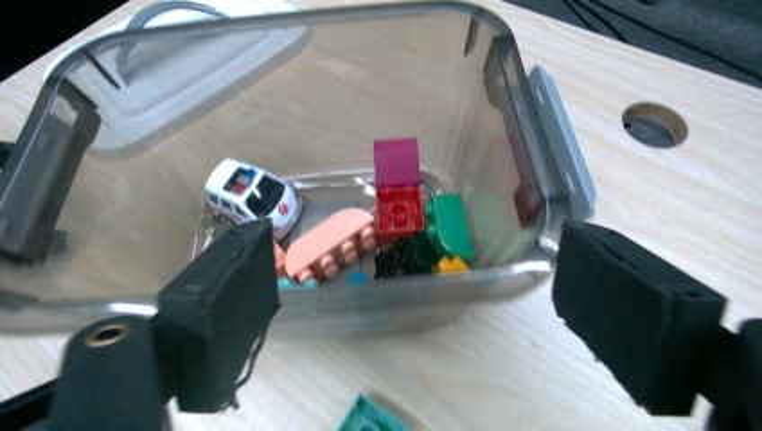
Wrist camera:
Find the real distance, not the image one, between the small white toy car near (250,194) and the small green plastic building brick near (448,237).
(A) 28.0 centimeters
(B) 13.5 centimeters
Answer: B
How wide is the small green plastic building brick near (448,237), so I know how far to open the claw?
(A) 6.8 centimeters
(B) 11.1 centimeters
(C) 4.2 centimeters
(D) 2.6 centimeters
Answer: D
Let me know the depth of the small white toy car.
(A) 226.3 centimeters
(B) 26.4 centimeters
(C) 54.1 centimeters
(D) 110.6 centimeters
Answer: B
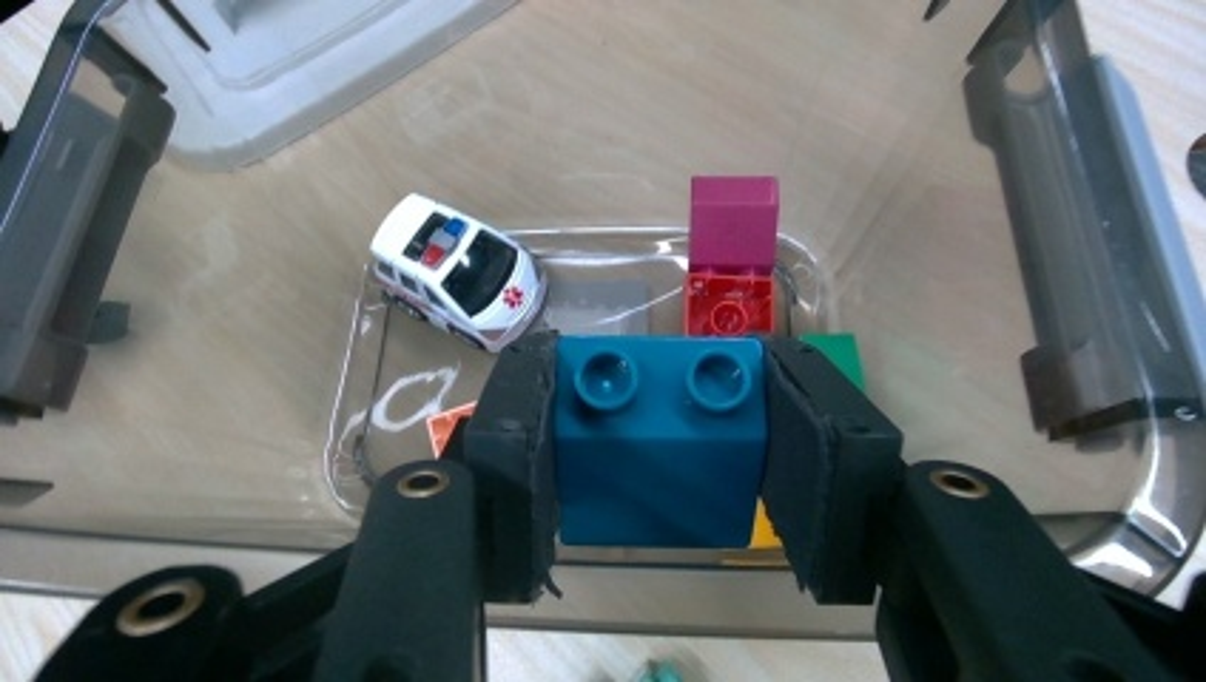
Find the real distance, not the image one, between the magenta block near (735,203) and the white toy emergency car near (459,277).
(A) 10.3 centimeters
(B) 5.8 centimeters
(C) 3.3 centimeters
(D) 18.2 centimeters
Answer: A
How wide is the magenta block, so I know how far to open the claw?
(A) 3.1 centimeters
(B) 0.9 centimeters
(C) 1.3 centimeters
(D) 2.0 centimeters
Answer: A
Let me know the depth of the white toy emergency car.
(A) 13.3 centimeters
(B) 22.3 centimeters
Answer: B
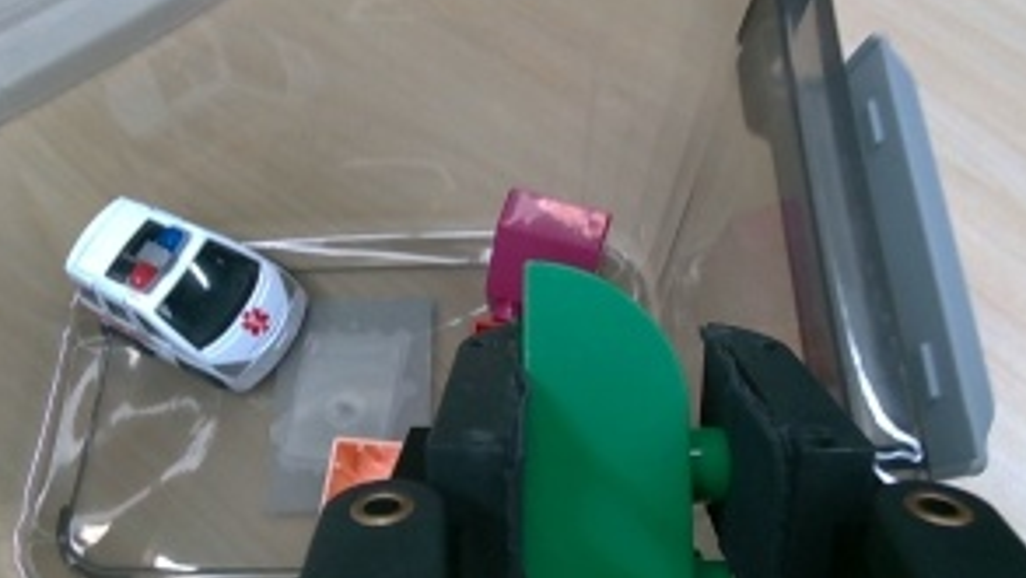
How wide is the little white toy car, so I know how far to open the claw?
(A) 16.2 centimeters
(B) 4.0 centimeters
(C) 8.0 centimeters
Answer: B
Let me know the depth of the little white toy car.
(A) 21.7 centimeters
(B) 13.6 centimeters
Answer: A
